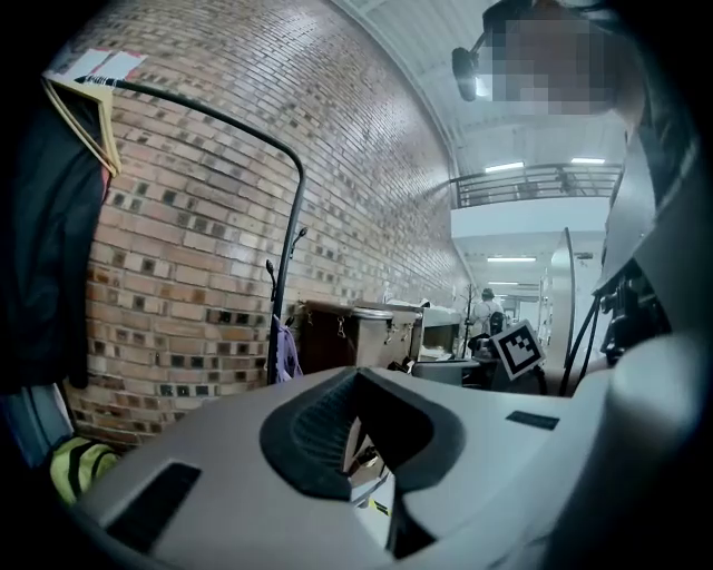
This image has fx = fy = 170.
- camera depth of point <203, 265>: 467 mm
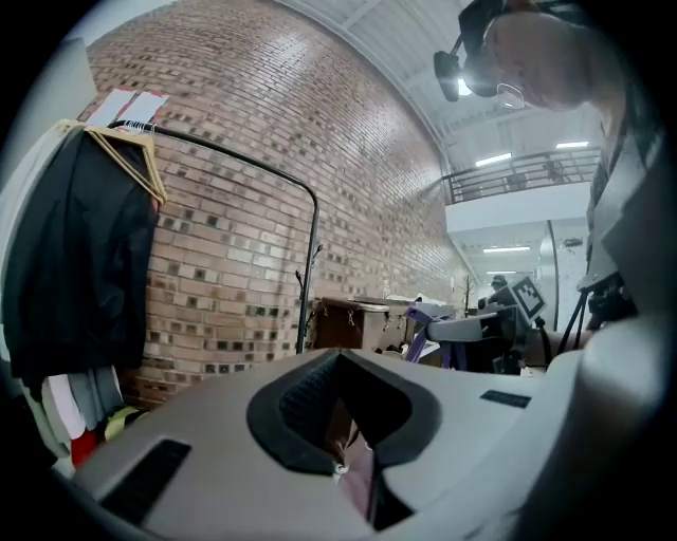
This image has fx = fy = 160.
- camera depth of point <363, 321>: 615 mm
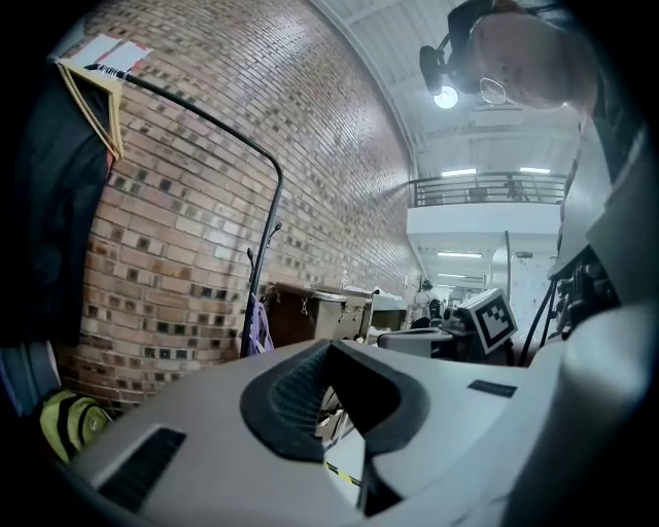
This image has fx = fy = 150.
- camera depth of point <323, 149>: 1087 mm
